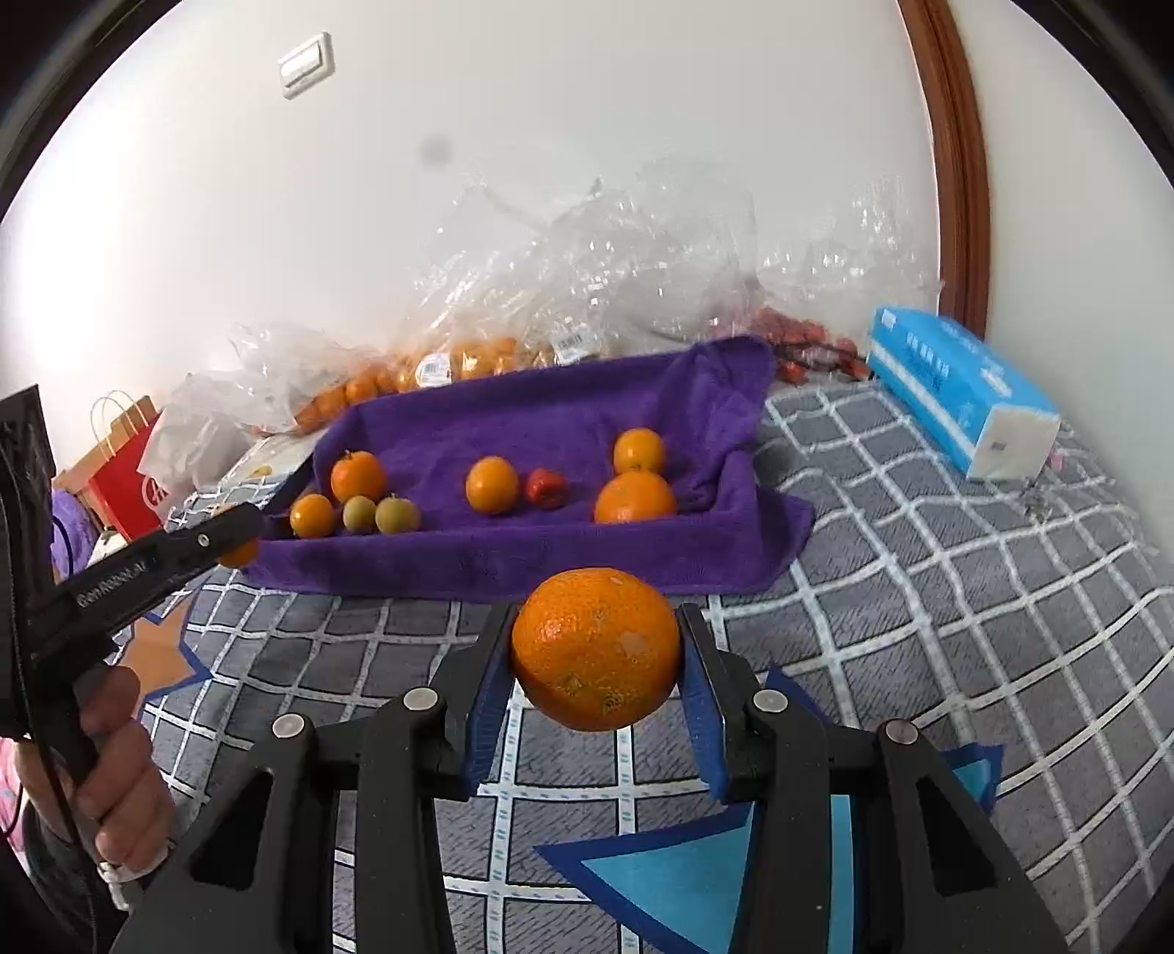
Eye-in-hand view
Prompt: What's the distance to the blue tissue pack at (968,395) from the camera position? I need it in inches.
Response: 7.7

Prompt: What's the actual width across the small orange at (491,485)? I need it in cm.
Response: 3.3

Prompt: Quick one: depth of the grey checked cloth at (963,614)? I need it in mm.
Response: 146

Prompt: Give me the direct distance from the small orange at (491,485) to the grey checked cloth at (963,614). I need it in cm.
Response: 25.6

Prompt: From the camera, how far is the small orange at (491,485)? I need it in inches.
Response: 10.1

